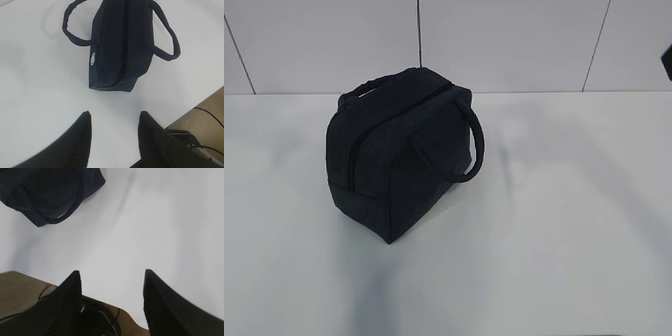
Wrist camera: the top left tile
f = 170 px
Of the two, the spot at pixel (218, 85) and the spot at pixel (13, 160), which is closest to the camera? The spot at pixel (13, 160) is the nearer one.
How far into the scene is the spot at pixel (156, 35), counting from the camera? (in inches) It's about 22.6 in away.
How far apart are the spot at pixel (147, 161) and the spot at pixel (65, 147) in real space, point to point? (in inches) I get 1.9 in.
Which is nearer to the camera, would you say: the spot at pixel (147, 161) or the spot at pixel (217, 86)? Closer: the spot at pixel (147, 161)
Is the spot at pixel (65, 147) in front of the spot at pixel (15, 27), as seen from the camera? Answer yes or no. yes
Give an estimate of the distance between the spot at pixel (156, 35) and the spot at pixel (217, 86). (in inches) The distance is about 9.8 in.
